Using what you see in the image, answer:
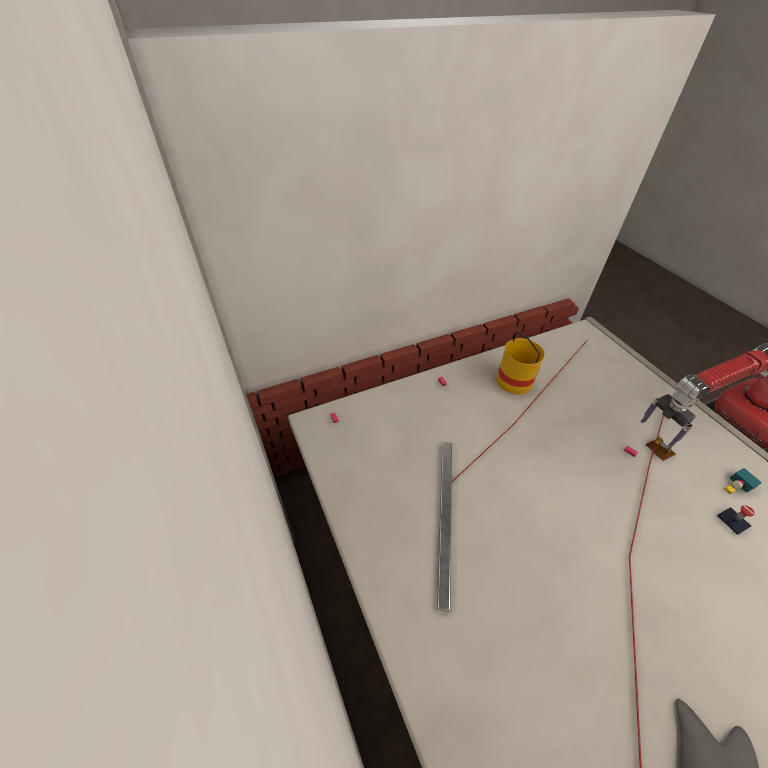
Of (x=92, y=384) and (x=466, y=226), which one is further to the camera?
(x=466, y=226)

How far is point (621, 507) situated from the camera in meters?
1.712

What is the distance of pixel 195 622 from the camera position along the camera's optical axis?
0.299ft

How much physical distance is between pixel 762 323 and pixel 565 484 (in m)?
3.493

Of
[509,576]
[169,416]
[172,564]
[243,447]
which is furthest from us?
[509,576]

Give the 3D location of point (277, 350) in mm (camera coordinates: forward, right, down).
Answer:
(1991, -510, -160)

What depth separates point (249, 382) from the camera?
2051 mm

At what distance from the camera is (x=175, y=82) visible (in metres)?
1.189

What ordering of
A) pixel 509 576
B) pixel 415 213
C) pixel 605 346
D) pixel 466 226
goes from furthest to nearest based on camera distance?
pixel 605 346, pixel 466 226, pixel 415 213, pixel 509 576

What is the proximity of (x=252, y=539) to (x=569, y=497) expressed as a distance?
5.741 ft

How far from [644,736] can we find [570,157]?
2.228 meters

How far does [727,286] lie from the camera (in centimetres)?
396.9

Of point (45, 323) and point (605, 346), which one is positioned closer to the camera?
point (45, 323)

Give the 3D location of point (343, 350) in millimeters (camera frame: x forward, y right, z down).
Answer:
(2176, -212, -175)

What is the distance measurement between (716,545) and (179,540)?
2.097 metres

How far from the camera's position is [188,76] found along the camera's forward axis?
1193 mm

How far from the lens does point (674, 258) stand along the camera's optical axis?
170.93 inches

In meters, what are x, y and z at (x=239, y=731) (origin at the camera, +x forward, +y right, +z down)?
(0.098, -0.034, 0.082)

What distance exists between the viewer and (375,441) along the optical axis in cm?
192.2

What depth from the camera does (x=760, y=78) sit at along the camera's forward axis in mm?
3320

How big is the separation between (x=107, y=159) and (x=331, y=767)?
1.301 feet

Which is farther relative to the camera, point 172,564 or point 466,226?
point 466,226

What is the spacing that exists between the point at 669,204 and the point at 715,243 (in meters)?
0.614
